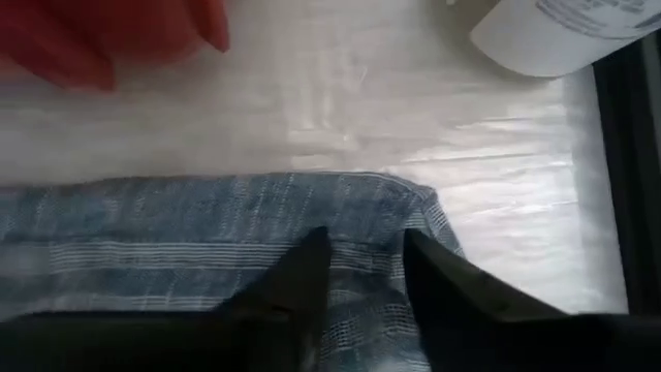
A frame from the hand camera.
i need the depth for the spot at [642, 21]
8.9 cm

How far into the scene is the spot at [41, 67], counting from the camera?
9.2 cm

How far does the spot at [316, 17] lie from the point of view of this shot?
11.3 cm

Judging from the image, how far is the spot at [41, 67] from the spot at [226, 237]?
6.9 cm

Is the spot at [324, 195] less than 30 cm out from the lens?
yes

